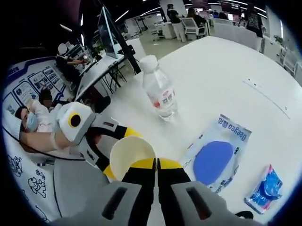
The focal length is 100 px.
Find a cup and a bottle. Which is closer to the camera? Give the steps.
Cup: at (128, 153), depth: about 13.8 cm
Bottle: at (160, 96), depth: about 19.3 cm
Depths: 13.8 < 19.3
Closer: cup
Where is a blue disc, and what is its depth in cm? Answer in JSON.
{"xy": [217, 155], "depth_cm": 17.1}
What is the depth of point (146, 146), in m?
0.13
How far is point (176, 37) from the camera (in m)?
2.99
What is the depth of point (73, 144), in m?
0.14
